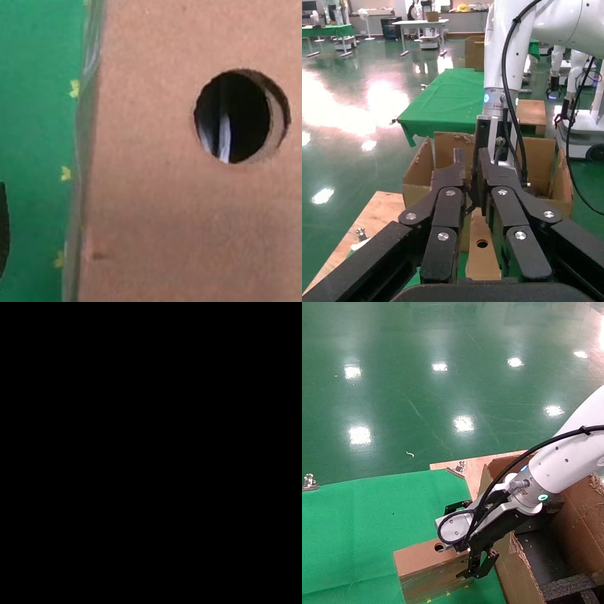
<question>Depth estimate for pixel column 58, row 34, please. (in cm)</question>
<answer>Close to 36.8 cm.</answer>
<question>Would you say pixel column 51, row 212 lies more than 55 cm from where the camera is? Reply YES or NO.</question>
<answer>NO</answer>
<question>Range to pixel column 28, row 34? (in cm)</question>
<answer>Depth: 36.6 cm.</answer>
